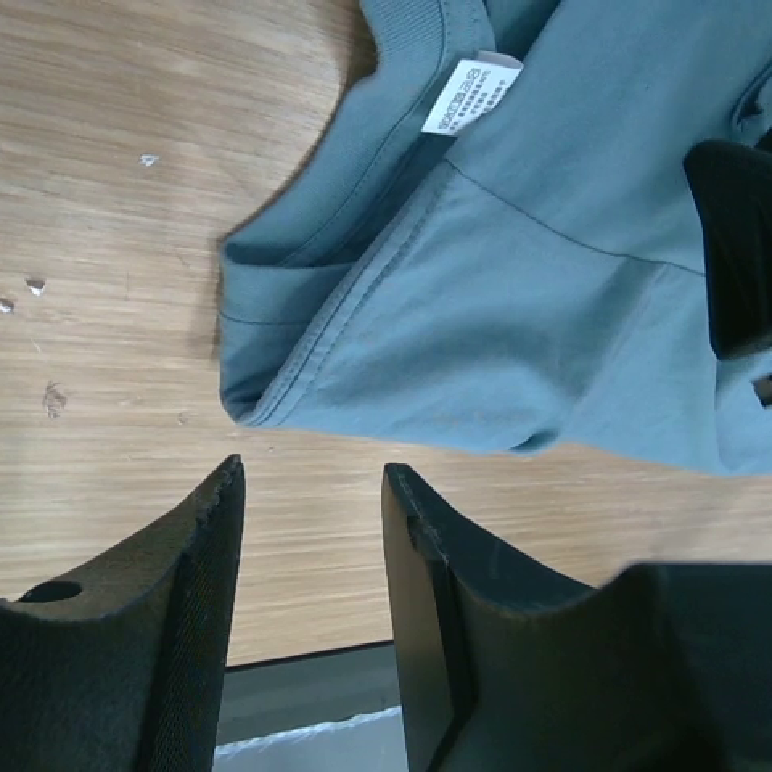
What distance along the pointing axis separates the jaws from the t-shirt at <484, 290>? Roughly is fine. -> 86 mm
Tell me how much farther the gripper must advance to line up with the white label. Roughly is fine. -> 87 mm
Is the t-shirt located at the right of the gripper, in this picture? -> Yes
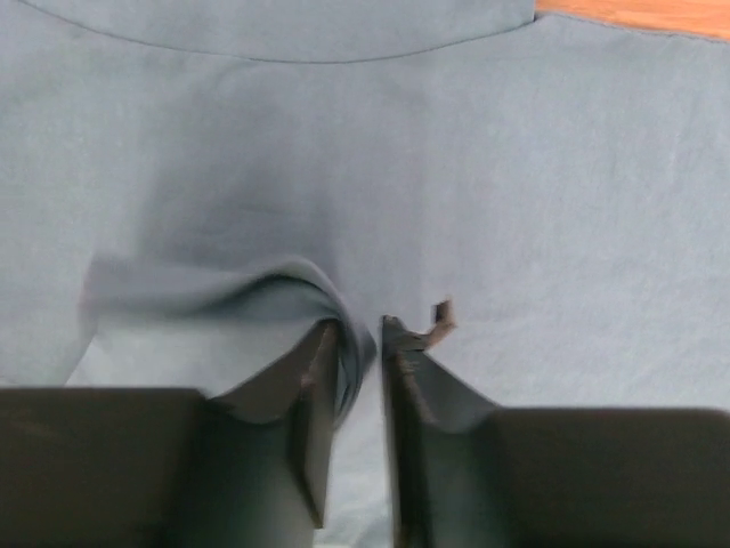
What distance along the pointing axis separates the jaws from the cloth at <493, 156>? Roughly is fine. -> 83 mm
Is the cloth at <493, 156> located at the right of the gripper, in this picture? -> Yes
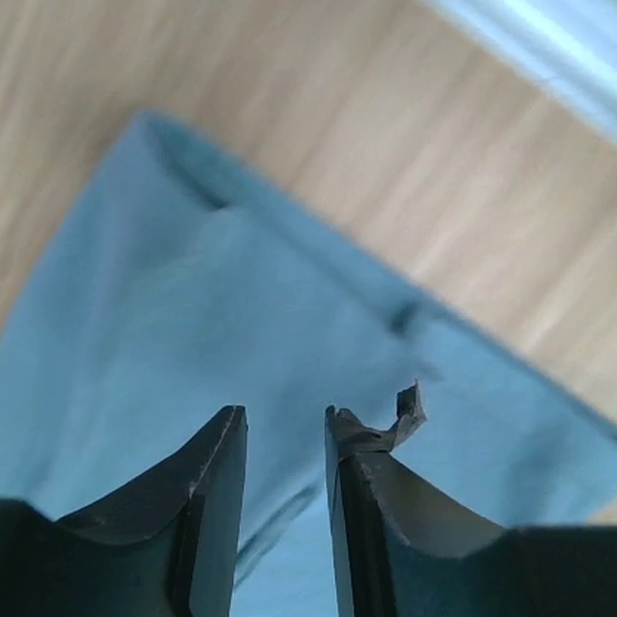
What distance along the pointing axis separates the jaws from the blue cloth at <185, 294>? Roughly is fine. -> 66 mm
Is the blue cloth located at the right of the gripper, in this picture? -> No
